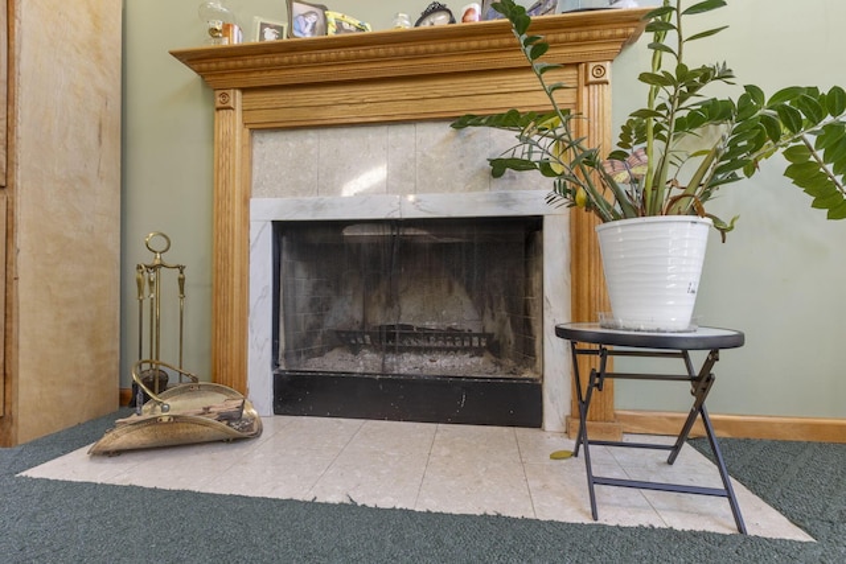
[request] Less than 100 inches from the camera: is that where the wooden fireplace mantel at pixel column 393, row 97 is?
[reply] yes
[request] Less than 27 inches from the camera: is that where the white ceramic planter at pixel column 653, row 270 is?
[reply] no
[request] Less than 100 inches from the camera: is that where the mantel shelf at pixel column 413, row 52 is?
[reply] yes
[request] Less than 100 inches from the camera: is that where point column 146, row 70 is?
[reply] yes
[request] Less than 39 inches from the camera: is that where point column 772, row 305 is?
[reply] no
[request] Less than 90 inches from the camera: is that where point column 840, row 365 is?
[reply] yes
